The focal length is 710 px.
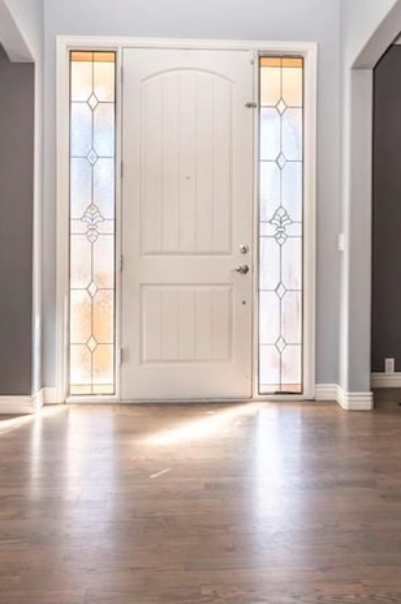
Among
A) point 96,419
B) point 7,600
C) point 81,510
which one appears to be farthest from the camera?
point 96,419

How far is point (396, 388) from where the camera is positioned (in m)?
5.75

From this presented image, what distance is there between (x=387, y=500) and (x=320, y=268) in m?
2.22

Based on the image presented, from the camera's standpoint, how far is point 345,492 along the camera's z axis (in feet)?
11.3

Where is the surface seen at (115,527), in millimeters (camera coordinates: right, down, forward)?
(-357, 941, 3031)

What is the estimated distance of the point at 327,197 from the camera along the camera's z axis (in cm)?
518

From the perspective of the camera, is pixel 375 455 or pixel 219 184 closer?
pixel 375 455

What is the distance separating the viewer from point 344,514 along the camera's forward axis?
3.16m

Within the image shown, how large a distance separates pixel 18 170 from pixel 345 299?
2.50 meters

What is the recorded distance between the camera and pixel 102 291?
5.18 meters

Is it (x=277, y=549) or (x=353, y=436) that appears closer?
(x=277, y=549)

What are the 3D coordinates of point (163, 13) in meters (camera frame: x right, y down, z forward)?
(-0.27, -2.08, 5.00)

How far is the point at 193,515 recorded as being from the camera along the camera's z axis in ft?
10.3

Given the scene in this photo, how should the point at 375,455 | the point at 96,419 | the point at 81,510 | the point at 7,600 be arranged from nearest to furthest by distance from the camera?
the point at 7,600 → the point at 81,510 → the point at 375,455 → the point at 96,419

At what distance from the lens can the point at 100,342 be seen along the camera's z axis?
523cm

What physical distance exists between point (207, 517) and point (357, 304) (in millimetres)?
2406

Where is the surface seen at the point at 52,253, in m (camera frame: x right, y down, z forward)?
(-1.06, -0.35, 5.09)

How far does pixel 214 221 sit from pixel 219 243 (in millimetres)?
167

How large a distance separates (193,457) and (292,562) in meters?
1.35

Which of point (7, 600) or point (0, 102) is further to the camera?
point (0, 102)

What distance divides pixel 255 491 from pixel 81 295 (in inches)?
89.7

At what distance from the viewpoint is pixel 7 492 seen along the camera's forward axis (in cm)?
346

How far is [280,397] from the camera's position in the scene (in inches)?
209
